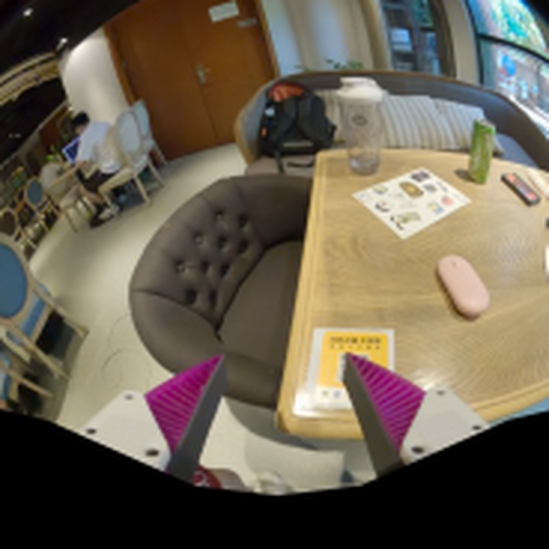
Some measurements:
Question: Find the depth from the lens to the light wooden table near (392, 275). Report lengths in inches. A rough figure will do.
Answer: The camera is 14 in from the light wooden table near (392, 275).

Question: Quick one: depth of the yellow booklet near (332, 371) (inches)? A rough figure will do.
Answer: Its depth is about 11 in.

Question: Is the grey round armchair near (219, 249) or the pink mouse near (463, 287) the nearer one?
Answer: Closer: the pink mouse

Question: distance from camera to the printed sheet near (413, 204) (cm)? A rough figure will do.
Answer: 43 cm, roughly.

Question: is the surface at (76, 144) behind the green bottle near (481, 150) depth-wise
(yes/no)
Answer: Yes

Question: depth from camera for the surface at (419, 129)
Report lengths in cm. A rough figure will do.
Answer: It's 96 cm away.

